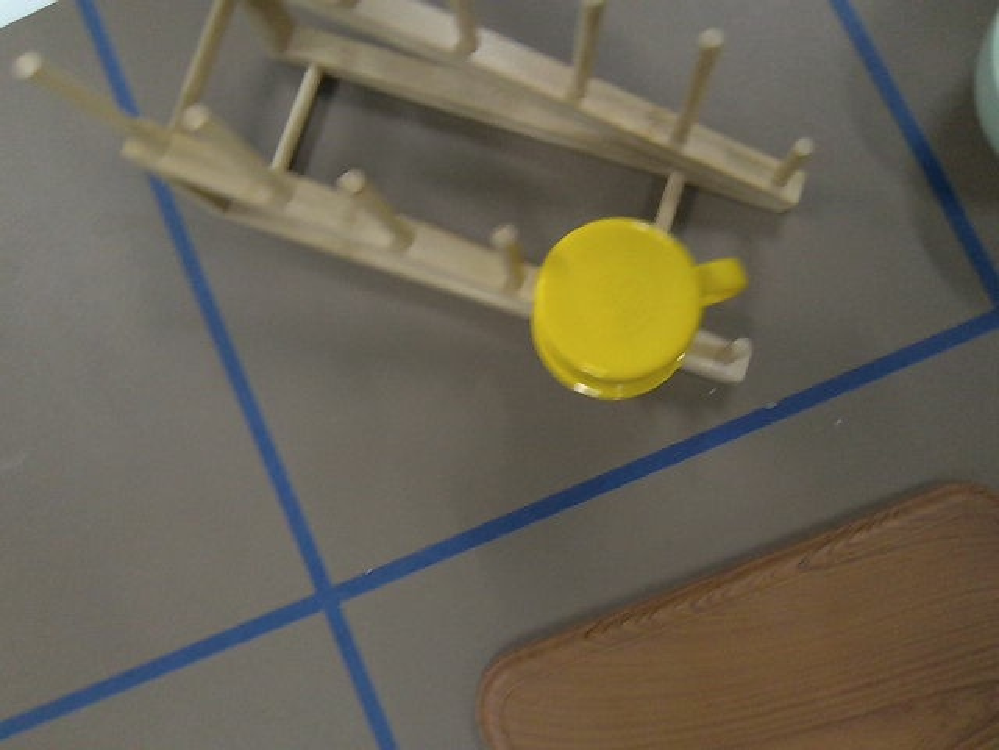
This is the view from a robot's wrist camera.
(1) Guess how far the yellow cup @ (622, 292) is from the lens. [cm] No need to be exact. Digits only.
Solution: 28
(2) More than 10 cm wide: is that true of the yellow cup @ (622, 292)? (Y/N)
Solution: N
